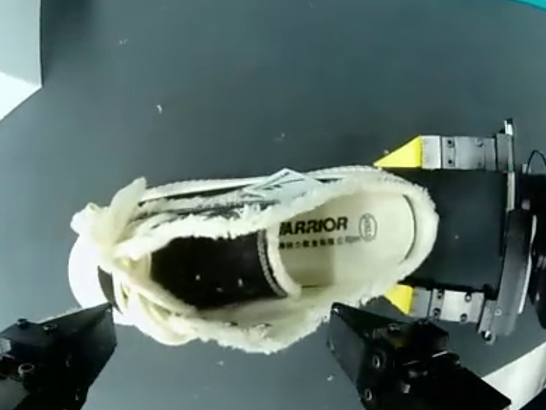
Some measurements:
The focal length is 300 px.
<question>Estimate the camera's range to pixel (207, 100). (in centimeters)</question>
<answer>21.7 cm</answer>
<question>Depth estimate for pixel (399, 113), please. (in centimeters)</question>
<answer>21.2 cm</answer>
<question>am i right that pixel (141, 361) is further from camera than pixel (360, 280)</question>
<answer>yes</answer>
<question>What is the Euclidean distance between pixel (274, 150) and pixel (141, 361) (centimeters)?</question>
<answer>22.3 cm</answer>
